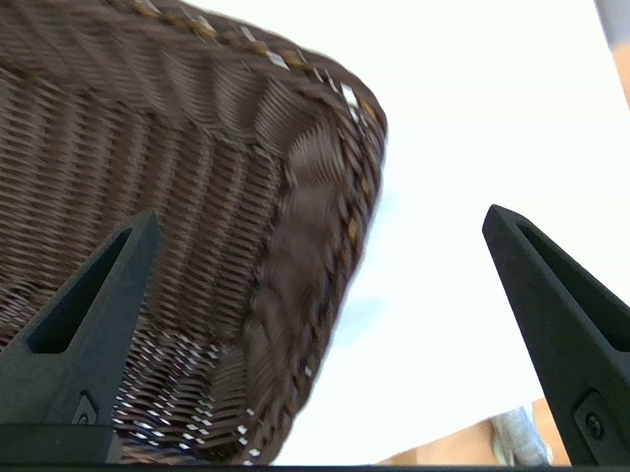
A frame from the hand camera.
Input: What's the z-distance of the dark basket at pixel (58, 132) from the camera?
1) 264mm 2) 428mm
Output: 1)
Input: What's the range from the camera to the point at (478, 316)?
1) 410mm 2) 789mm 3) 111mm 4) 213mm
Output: 1)
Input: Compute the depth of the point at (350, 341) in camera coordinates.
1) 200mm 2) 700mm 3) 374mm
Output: 3)
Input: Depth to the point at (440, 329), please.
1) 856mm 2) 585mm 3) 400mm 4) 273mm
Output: 3)
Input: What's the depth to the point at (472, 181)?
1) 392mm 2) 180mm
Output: 1)
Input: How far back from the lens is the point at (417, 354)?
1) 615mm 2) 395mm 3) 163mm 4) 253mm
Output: 2)
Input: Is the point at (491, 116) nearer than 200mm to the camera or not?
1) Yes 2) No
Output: 2)
